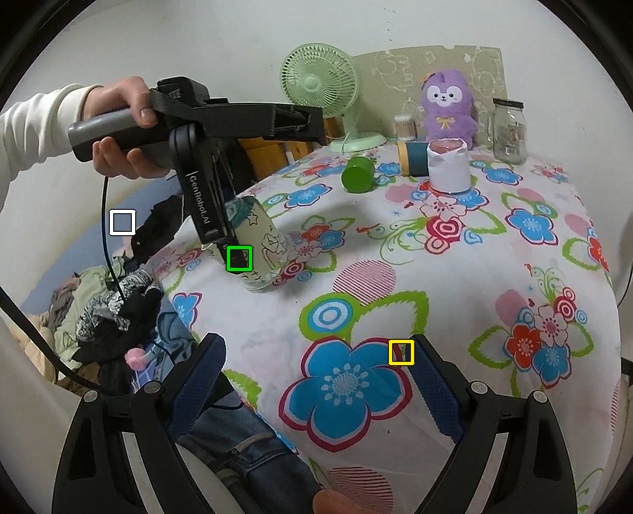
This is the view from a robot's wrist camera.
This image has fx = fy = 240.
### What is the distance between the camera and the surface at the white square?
108.2 cm

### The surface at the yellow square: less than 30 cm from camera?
yes

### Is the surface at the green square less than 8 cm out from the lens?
no

